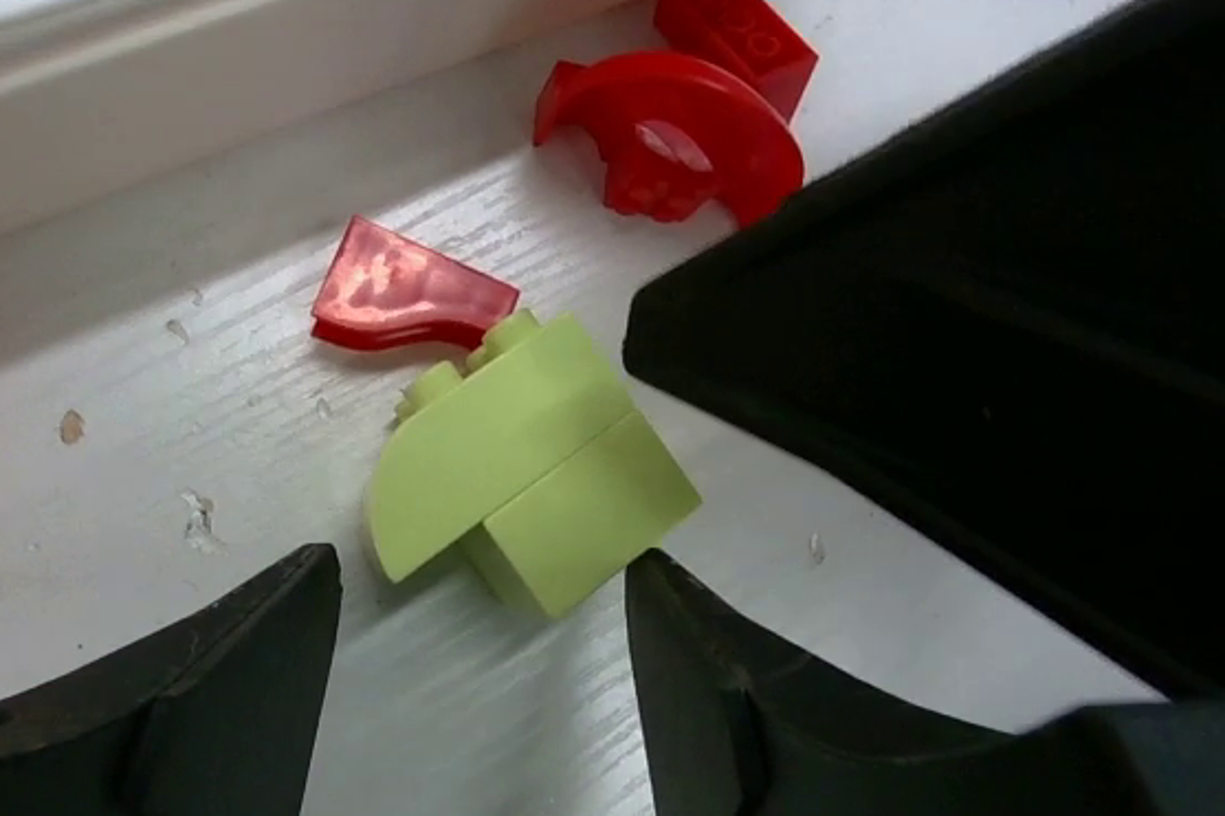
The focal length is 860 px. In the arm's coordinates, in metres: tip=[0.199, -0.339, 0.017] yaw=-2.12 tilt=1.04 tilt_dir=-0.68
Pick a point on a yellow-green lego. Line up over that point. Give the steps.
Yellow-green lego: at (524, 460)
Going straight down, the gripper lands at: (492, 565)
Offset right in the image ≈ 0.001 m
Offset up in the image ≈ 0.016 m
Image right, in the arm's axes = (cos(yaw), sin(yaw)) = (cos(-2.12), sin(-2.12)) = (-0.522, -0.853)
Image up, in the arm's axes = (-sin(yaw), cos(yaw)) = (0.853, -0.522)
Move = offset right × image right + offset up × image up = 0.001 × (-0.522, -0.853) + 0.016 × (0.853, -0.522) = (0.013, -0.009) m
Goal = tip + move = (0.199, -0.339) + (0.013, -0.009) = (0.212, -0.348) m
Distance to move = √(0.013² + (-0.009)²) = 0.016 m
Lined up already (within 0.02 m)? 0.016 < 0.02, so yes
